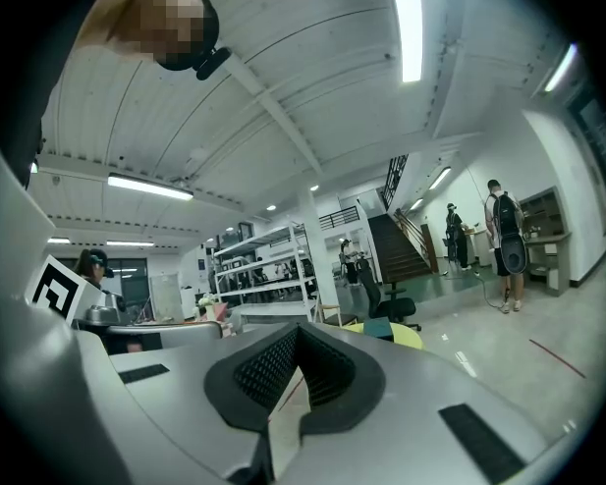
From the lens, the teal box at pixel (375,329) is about 0.6 meters away.
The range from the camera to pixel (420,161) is 2.4 meters.
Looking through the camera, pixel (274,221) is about 6.9 meters away.
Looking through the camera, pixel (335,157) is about 2.2 meters away.
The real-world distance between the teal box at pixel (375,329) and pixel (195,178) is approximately 2.7 meters.
